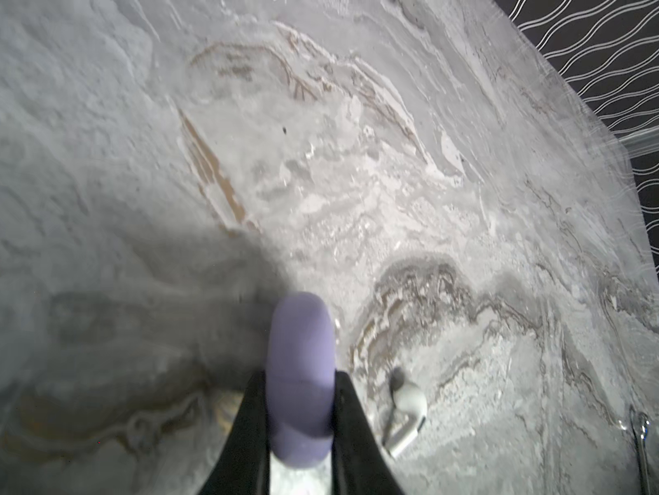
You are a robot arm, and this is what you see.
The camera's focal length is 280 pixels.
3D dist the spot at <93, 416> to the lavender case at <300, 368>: 6.6 centimetres
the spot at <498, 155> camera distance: 27.3 centimetres
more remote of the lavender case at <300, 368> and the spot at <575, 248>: The spot at <575, 248>
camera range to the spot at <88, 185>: 8.5 centimetres
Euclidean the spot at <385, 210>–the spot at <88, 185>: 14.3 centimetres
